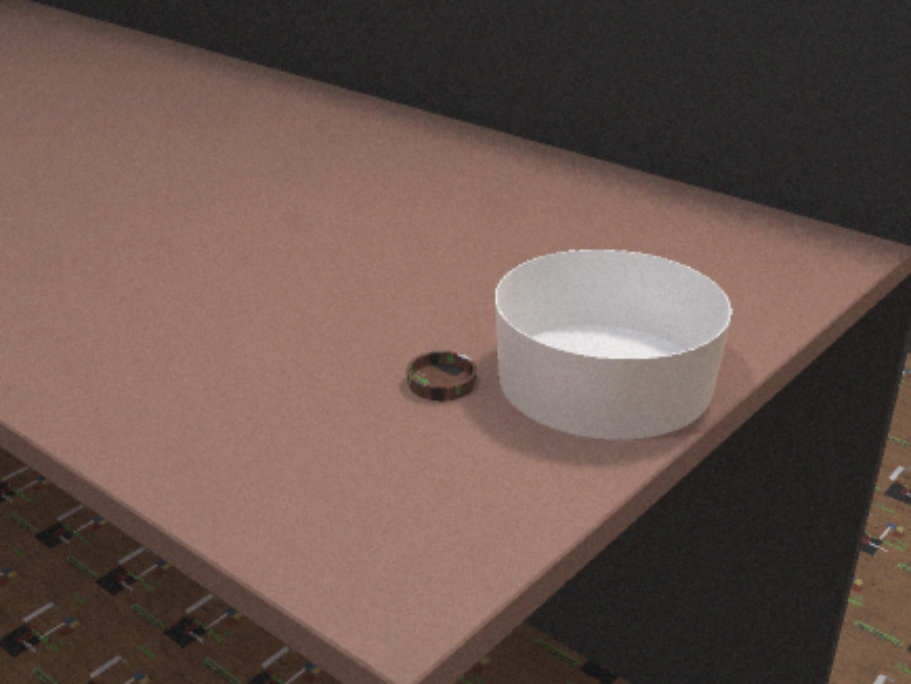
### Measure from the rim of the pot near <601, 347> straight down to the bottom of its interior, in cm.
7.2 centimeters.

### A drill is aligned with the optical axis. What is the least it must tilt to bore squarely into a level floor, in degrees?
60 degrees.

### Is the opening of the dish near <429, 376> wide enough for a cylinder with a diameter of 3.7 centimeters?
Yep.

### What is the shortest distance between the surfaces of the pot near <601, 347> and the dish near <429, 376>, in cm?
1.8 centimeters.

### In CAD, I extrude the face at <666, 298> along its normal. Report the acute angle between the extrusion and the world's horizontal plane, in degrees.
4 degrees.

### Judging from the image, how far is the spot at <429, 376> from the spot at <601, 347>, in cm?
15.7 centimeters.

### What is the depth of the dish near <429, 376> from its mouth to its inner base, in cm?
1.1 centimeters.

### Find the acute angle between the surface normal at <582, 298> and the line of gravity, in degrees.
86 degrees.

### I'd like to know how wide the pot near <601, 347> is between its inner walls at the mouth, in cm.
18.4 centimeters.

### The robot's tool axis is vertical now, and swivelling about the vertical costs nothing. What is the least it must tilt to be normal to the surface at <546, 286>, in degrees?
86 degrees.

